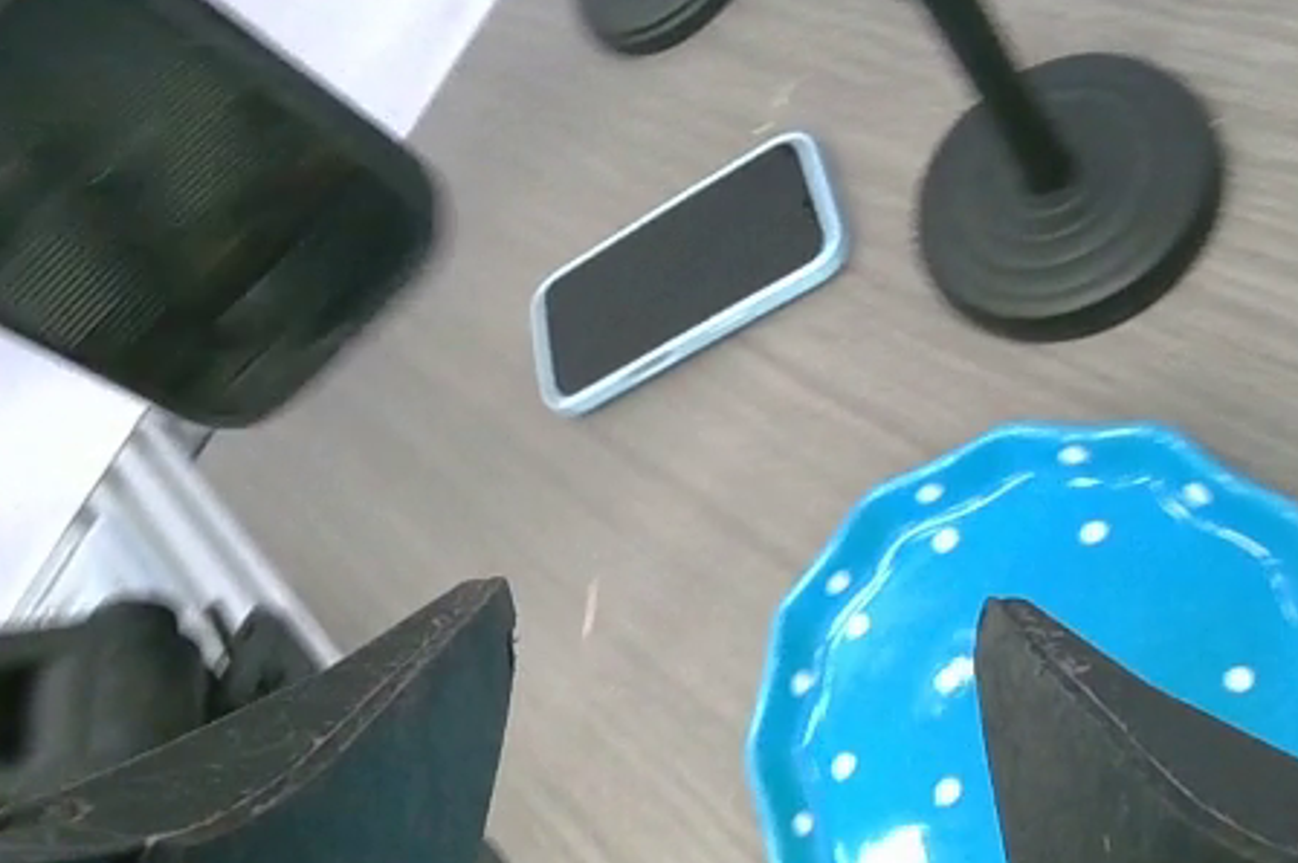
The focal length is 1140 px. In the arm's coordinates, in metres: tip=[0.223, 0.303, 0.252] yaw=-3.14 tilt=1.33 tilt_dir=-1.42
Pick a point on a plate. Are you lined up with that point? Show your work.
Plate: pixel (1209, 583)
Going straight down, the gripper lands at: (1164, 827)
Error right in the picture ≈ 0.025 m
Error up in the picture ≈ 0.067 m
Picture right, in the arm's axes = (cos(yaw), sin(yaw)) = (cos(-3.14), sin(-3.14)) = (-1.000, -0.002)
Picture up, in the arm's axes = (-sin(yaw), cos(yaw)) = (0.002, -1.000)
Move = error right · picture right + error up · picture up = 0.025 · (-1.000, -0.002) + 0.067 · (0.002, -1.000) = (-0.025, -0.067) m
New position = tip + move = (0.223, 0.303) + (-0.025, -0.067) = (0.198, 0.236) m
Length of the move = √((-0.025)² + (-0.067)²) = 0.072 m
Lined up (within 0.02 m)? 0.072 ≥ 0.02, so no
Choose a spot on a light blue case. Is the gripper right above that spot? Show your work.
Light blue case: pixel (804, 279)
Going straight down, the gripper lands at: (1164, 827)
Error right in the picture ≈ -0.110 m
Error up in the picture ≈ 0.218 m
Picture right, in the arm's axes = (cos(yaw), sin(yaw)) = (cos(-3.14), sin(-3.14)) = (-1.000, -0.002)
Picture up, in the arm's axes = (-sin(yaw), cos(yaw)) = (0.002, -1.000)
Move = error right · picture right + error up · picture up = -0.110 · (-1.000, -0.002) + 0.218 · (0.002, -1.000) = (0.110, -0.218) m
New position = tip + move = (0.223, 0.303) + (0.110, -0.218) = (0.333, 0.085) m
Length of the move = √(0.110² + (-0.218)²) = 0.244 m
Lined up (within 0.02 m)? 0.244 ≥ 0.02, so no
